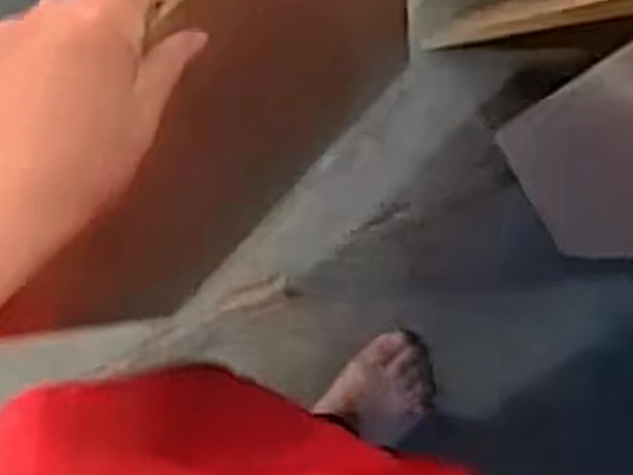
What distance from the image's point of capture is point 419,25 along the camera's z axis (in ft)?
4.243

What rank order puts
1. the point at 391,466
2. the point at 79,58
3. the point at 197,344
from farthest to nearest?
the point at 197,344
the point at 391,466
the point at 79,58

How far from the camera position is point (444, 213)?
1.274 m

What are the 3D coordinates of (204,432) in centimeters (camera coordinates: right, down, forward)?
(-6.2, 10.8, 62.3)

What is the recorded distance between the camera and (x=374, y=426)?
1.258 metres

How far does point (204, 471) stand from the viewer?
0.576m

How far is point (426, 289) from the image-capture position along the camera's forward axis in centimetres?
128.6

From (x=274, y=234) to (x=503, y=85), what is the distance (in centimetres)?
31.3

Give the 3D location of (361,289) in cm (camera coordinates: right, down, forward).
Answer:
(5.0, 5.8, 128.7)

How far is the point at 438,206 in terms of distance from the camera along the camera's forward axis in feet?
4.179

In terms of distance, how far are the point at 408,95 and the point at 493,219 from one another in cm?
16.6

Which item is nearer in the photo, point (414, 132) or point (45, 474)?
point (45, 474)

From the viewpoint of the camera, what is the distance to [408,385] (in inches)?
49.88

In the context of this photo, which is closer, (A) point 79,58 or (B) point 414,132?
(A) point 79,58

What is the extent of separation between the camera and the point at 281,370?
1.294 meters

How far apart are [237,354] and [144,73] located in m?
0.841

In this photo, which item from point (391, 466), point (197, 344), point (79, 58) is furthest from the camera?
point (197, 344)

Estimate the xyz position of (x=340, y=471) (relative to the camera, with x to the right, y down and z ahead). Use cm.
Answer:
(1.1, 11.6, 56.6)

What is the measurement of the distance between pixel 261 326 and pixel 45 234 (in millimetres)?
887

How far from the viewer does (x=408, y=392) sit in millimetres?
1267

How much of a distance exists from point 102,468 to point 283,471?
0.100 m

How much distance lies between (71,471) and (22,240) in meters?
0.243
